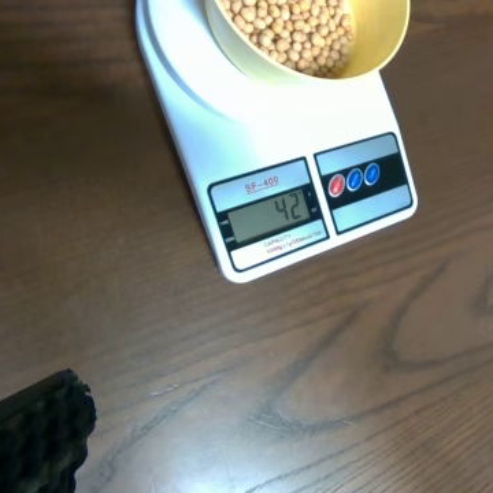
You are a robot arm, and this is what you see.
From the lens, the display at <280, 211> is about 28 cm away.
In image space, the end effector points at the pale yellow bowl at <371, 56> after moving up.
To line up with the display at <280, 211>, the gripper must shift left.
The TCP reaches the white kitchen scale at <292, 152> after a tool-frame translation of 1 cm left, 0 cm up and 21 cm forward.
The forward distance from the fingertips along the tool axis to the pale yellow bowl at <371, 56> is 21 cm.
Relative to the jaws, the side-to-side position of the pale yellow bowl at <371, 56> is 4 cm right.
